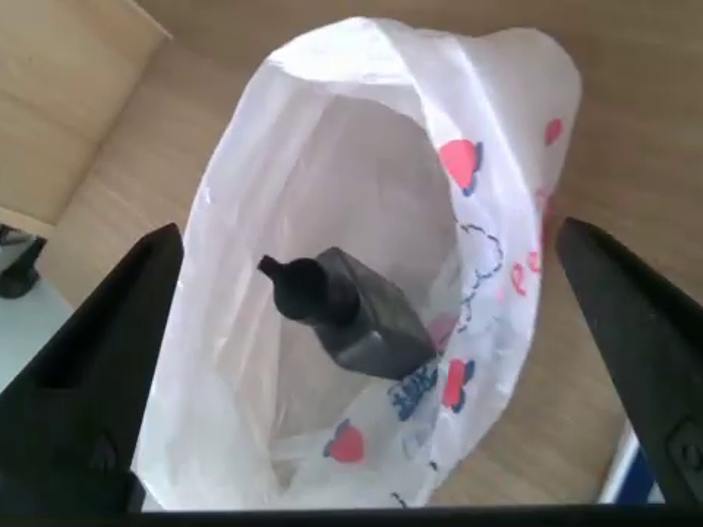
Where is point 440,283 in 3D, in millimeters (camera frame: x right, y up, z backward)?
(60, -13, -331)

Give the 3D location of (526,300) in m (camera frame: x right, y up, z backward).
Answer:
(0.093, -0.020, -0.258)

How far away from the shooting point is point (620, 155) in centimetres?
32.1

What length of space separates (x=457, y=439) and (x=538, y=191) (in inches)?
5.70

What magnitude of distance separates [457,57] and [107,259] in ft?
1.355

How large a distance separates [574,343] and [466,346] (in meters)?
0.078

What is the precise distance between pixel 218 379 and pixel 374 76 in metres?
0.221

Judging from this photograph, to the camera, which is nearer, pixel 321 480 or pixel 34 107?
pixel 321 480

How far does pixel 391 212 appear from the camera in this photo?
0.366 m

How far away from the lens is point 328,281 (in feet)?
0.808

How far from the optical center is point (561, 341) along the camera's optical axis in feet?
0.983

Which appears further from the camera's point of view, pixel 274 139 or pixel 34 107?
pixel 34 107

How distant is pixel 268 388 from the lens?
0.366 meters

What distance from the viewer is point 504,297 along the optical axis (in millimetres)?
252

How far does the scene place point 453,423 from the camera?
0.856ft

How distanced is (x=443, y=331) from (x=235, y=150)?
0.184 meters

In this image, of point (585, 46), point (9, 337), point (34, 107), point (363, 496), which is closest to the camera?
point (363, 496)

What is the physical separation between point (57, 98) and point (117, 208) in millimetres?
143

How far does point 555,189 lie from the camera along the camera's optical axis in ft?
1.085

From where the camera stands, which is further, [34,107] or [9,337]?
[9,337]

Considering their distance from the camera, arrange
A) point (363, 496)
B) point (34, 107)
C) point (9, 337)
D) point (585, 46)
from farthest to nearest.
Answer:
point (9, 337) → point (34, 107) → point (585, 46) → point (363, 496)

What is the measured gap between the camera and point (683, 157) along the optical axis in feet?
0.998

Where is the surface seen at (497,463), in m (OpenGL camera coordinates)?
(0.088, -0.121, -0.292)
